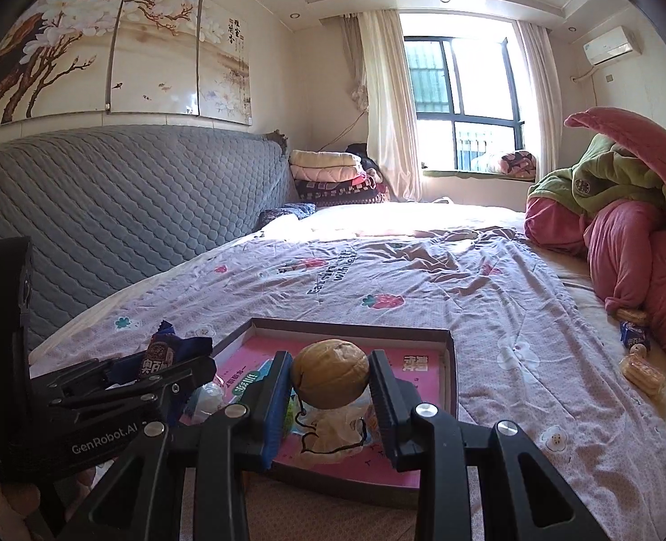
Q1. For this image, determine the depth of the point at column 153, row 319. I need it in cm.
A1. Looks like 47.4 cm.

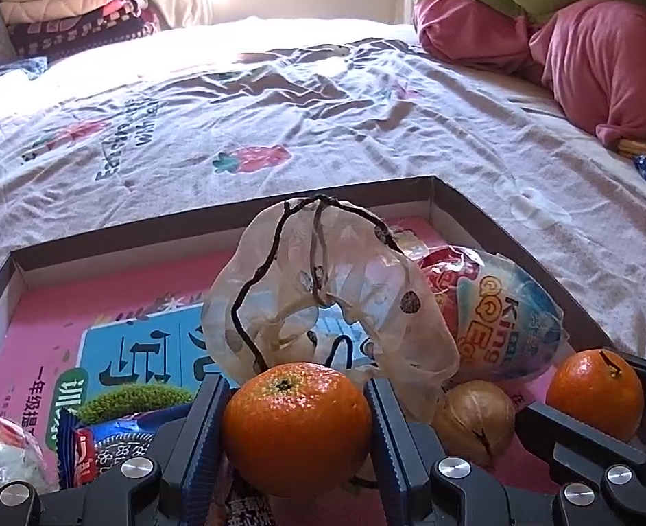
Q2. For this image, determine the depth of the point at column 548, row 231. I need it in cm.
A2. Looks like 28.0 cm.

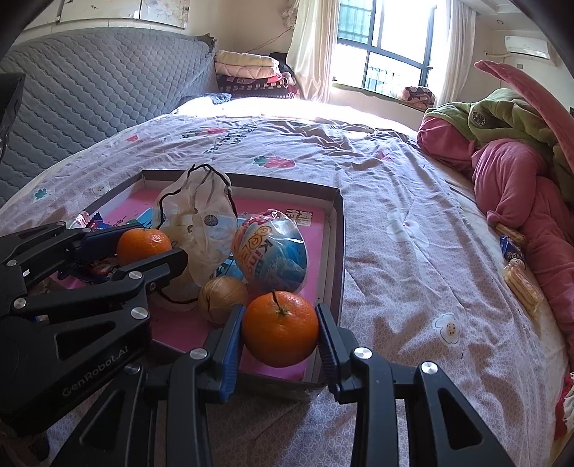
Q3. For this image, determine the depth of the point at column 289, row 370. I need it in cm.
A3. Looks like 11.7 cm.

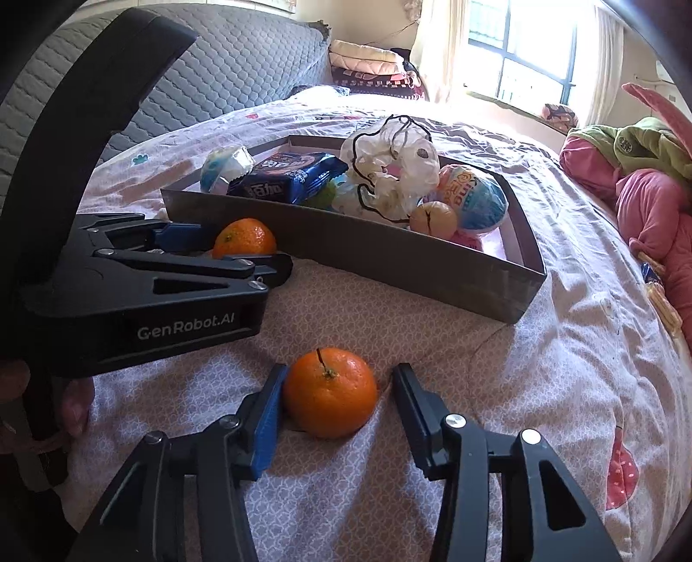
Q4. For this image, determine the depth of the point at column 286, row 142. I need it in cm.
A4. Looks like 33.0 cm.

